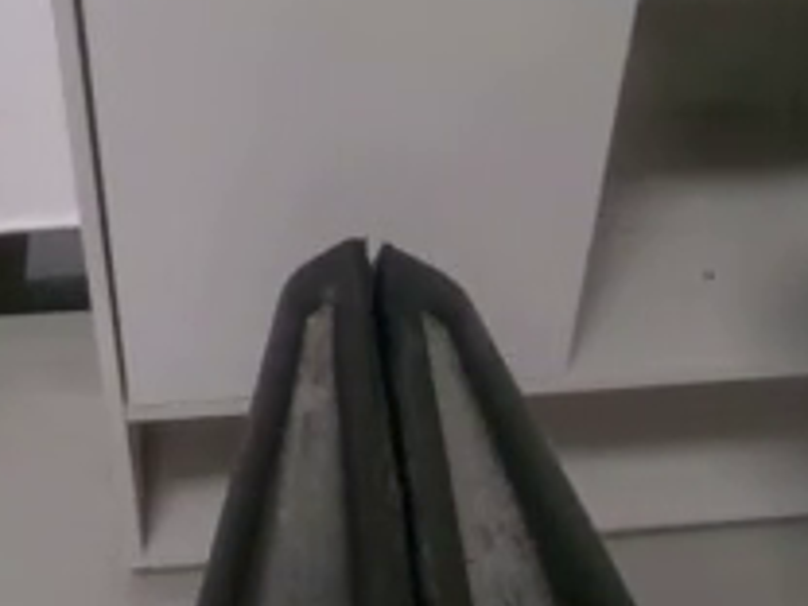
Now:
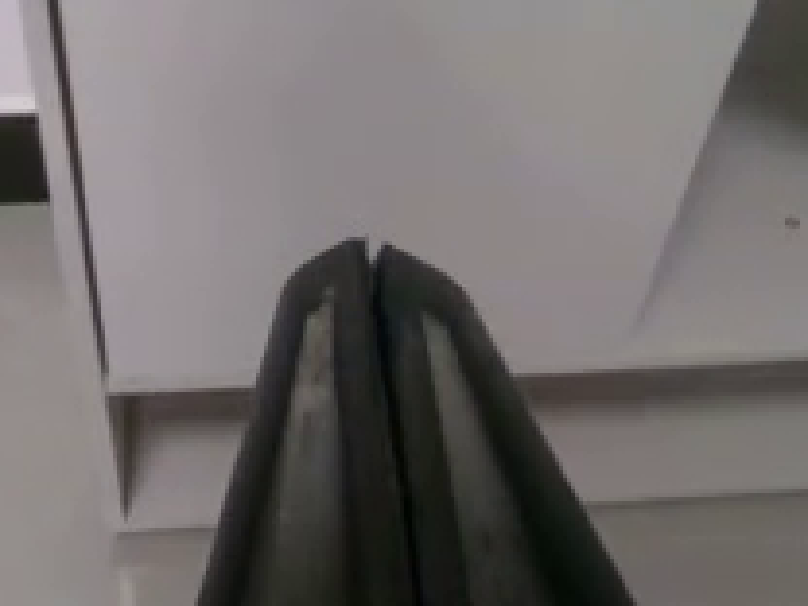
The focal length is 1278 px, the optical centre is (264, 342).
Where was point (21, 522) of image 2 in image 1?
[54, 567]
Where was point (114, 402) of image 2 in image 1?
[134, 430]
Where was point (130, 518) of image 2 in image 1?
[148, 553]
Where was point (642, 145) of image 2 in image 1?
[556, 181]
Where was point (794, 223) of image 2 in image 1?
[705, 273]
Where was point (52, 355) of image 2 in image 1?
[79, 431]
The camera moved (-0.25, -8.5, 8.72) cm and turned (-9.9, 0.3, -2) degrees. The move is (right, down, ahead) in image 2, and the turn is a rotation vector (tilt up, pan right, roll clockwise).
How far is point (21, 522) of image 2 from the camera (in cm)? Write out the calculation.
In image 1: (54, 567)
Lens distortion: small
With the camera's turn undone = (54, 567) rotated by (9.9, -0.3, 2) degrees = (46, 337)
Shift in y = 337 − 522 = -185 px
Pixels from centre = 337 − 342 = -5 px
Depth = (focal length × move down − pixels from centre × move ahead) ÷ shift = (1278 × (-8.5) − (-5) × 8.72) ÷ (-185) = (-10863 − (-43.6)) ÷ (-185) = -10819.4 ÷ (-185) = 58.5 cm
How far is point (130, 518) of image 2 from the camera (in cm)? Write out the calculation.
In image 1: (148, 553)
Lens distortion: small
With the camera's turn undone = (148, 553) rotated by (9.9, -0.3, 2) degrees = (139, 326)
Shift in y = 326 − 518 = -192 px
Pixels from centre = 326 − 342 = -16 px
Depth = (focal length × move down − pixels from centre × move ahead) ÷ shift = (1278 × (-8.5) − (-16) × 8.72) ÷ (-192) = (-10863 − (-139.52)) ÷ (-192) = -10723.48 ÷ (-192) = 55.9 cm
